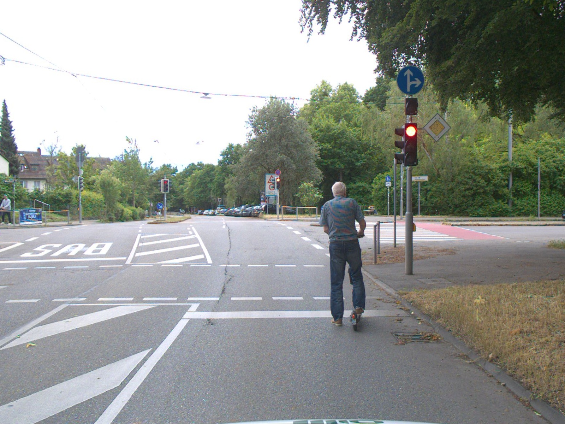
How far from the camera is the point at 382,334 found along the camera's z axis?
277 inches

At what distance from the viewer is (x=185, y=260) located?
1519 centimetres

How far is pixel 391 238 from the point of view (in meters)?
23.6

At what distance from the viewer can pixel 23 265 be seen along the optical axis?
47.8 ft

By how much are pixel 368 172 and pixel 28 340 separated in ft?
222

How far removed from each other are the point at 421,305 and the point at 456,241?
48.0 feet

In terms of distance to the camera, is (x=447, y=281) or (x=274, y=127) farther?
(x=274, y=127)

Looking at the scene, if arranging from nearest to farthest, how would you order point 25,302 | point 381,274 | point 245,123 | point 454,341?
point 454,341 → point 25,302 → point 381,274 → point 245,123

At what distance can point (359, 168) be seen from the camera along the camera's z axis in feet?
199

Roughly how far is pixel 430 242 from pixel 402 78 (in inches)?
426

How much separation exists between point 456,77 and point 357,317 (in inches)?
325

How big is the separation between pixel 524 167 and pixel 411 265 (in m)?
32.4

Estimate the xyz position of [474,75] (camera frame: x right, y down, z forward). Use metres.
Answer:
(5.34, -3.62, 15.64)

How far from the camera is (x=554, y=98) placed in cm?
1808

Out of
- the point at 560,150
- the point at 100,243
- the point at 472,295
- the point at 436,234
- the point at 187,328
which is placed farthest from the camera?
the point at 560,150

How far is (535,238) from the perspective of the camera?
22.6 metres

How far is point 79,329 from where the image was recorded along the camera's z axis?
713 centimetres

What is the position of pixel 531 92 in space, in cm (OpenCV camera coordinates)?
(761, -349, 1708)

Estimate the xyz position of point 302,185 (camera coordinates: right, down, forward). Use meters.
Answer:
(1.69, -2.15, 48.70)

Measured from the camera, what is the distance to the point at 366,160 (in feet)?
199

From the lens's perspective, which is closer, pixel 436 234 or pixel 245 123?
pixel 436 234

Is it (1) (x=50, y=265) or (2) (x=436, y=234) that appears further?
(2) (x=436, y=234)

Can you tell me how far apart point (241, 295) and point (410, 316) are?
309 cm
